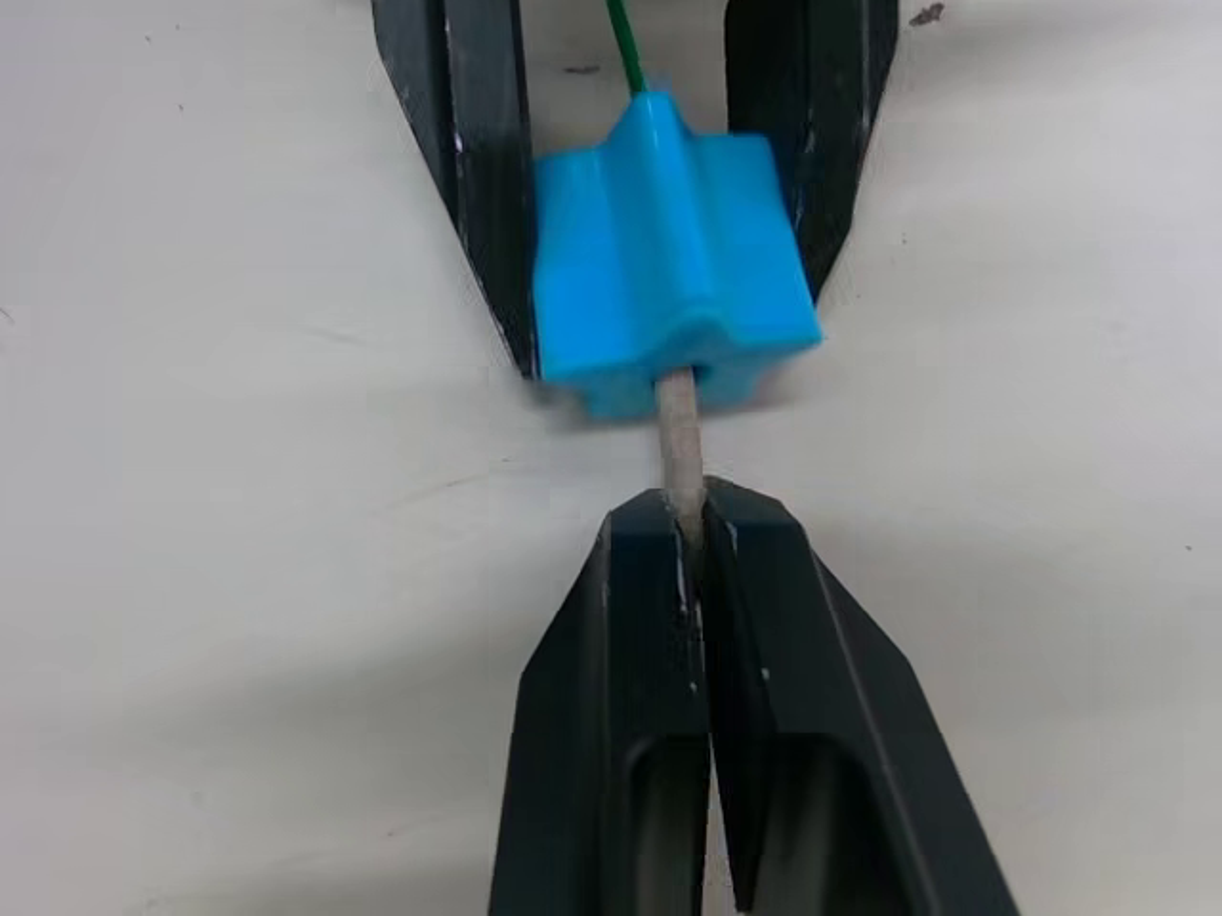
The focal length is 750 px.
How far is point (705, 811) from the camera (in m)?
0.061
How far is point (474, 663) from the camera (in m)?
0.093
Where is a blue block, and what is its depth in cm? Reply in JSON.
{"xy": [669, 262], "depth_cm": 8.6}
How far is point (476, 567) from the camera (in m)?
0.097
